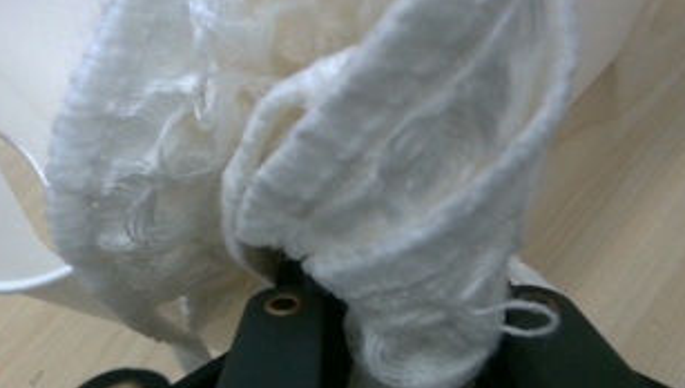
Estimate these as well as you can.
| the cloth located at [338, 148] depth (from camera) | 60 mm |
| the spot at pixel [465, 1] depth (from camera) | 51 mm |
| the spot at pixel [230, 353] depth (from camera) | 64 mm |
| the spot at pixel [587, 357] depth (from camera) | 62 mm |
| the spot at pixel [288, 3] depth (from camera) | 68 mm |
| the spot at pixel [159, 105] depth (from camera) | 71 mm |
